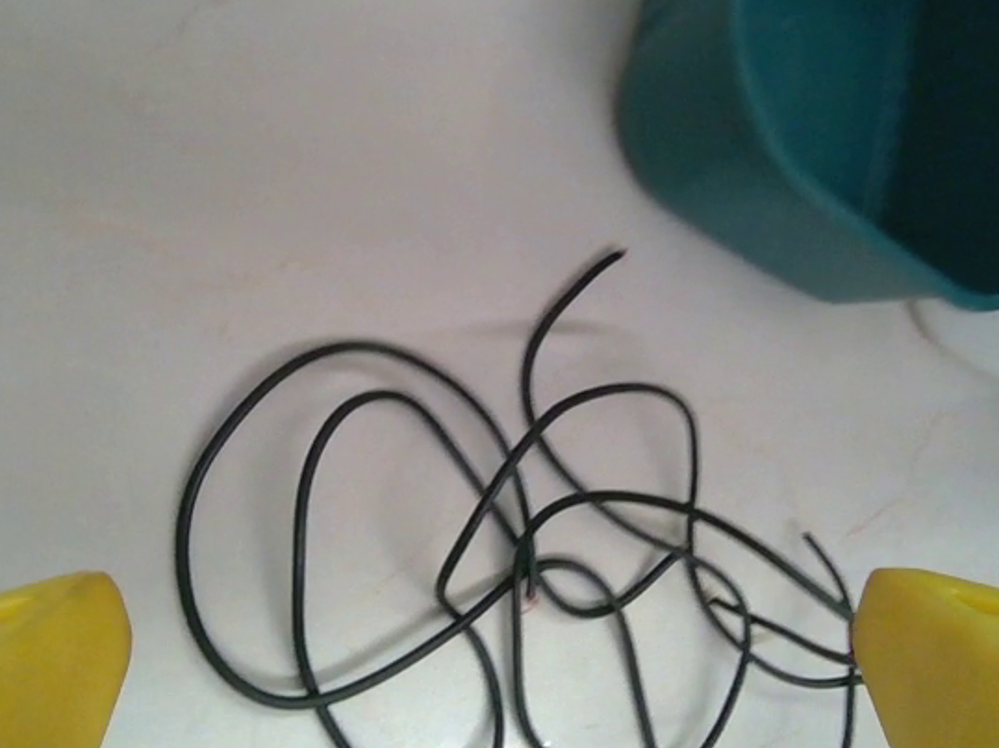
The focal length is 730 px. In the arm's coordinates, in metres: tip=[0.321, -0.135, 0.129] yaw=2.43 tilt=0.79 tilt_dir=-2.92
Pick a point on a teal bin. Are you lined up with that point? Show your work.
Teal bin: pixel (840, 87)
Spot straight below the gripper: (270, 535)
Offset right in the image ≈ 0.233 m
Offset up in the image ≈ 0.173 m
Image right, in the arm's axes = (cos(yaw), sin(yaw)) = (cos(2.43), sin(2.43)) = (-0.757, 0.653)
Image up, in the arm's axes = (-sin(yaw), cos(yaw)) = (-0.653, -0.757)
Move = offset right × image right + offset up × image up = 0.233 × (-0.757, 0.653) + 0.173 × (-0.653, -0.757) = (-0.289, 0.021) m
New position = tip + move = (0.321, -0.135) + (-0.289, 0.021) = (0.032, -0.114) m
Distance to move = √((-0.289)² + 0.021²) = 0.290 m
Lined up (within 0.02 m)? 0.290 ≥ 0.02, so no
